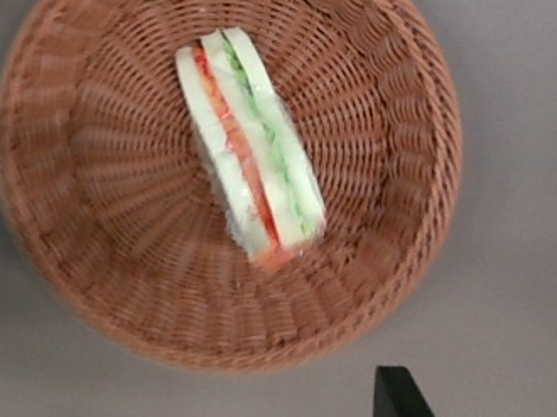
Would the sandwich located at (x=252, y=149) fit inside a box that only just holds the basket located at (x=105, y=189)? yes
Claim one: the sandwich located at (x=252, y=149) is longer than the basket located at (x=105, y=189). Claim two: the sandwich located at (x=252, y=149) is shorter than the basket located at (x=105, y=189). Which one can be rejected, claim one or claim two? claim one
